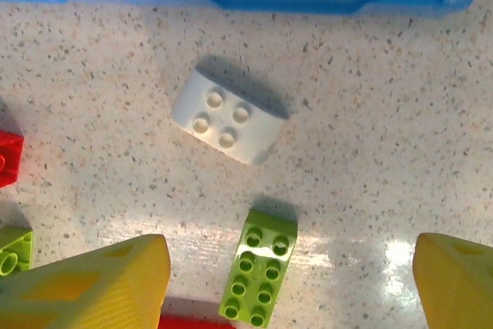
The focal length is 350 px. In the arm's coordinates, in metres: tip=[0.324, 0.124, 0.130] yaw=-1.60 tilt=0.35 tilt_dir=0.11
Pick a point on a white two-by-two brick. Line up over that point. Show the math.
White two-by-two brick: at (226, 121)
Going straight down, the gripper lands at: (299, 158)
Offset right in the picture ~ -0.040 m
Offset up in the picture ~ 0.025 m
Picture right, in the arm's axes = (cos(yaw), sin(yaw)) = (cos(-1.60), sin(-1.60)) = (-0.029, -1.000)
Picture up, in the arm's axes = (-sin(yaw), cos(yaw)) = (1.000, -0.029)
Move = offset right * picture right + offset up * picture up = -0.040 * (-0.029, -1.000) + 0.025 * (1.000, -0.029) = (0.026, 0.039) m
New position = tip + move = (0.324, 0.124) + (0.026, 0.039) = (0.350, 0.163) m
Length of the move = sqrt(0.026**2 + 0.039**2) = 0.047 m
Lined up already (within 0.02 m)? 0.047 >= 0.02, so no
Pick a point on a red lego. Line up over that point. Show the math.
Red lego: at (11, 141)
Going straight down, the gripper lands at: (299, 158)
Offset right in the picture ~ -0.176 m
Offset up in the picture ~ 0.011 m
Picture right, in the arm's axes = (cos(yaw), sin(yaw)) = (cos(-1.60), sin(-1.60)) = (-0.029, -1.000)
Picture up, in the arm's axes = (-sin(yaw), cos(yaw)) = (1.000, -0.029)
Move = offset right * picture right + offset up * picture up = -0.176 * (-0.029, -1.000) + 0.011 * (1.000, -0.029) = (0.016, 0.176) m
New position = tip + move = (0.324, 0.124) + (0.016, 0.176) = (0.340, 0.300) m
Length of the move = sqrt(0.016**2 + 0.176**2) = 0.177 m
Lined up already (within 0.02 m)? 0.177 >= 0.02, so no
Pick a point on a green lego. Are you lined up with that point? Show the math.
Green lego: at (267, 239)
Going straight down, the gripper lands at: (299, 158)
Offset right in the picture ~ -0.019 m
Offset up in the picture ~ -0.045 m
Picture right, in the arm's axes = (cos(yaw), sin(yaw)) = (cos(-1.60), sin(-1.60)) = (-0.029, -1.000)
Picture up, in the arm's axes = (-sin(yaw), cos(yaw)) = (1.000, -0.029)
Move = offset right * picture right + offset up * picture up = -0.019 * (-0.029, -1.000) + (-0.045) * (1.000, -0.029) = (-0.044, 0.020) m
New position = tip + move = (0.324, 0.124) + (-0.044, 0.020) = (0.280, 0.144) m
Length of the move = sqrt((-0.044)**2 + 0.020**2) = 0.048 m
Lined up (within 0.02 m)? 0.048 >= 0.02, so no
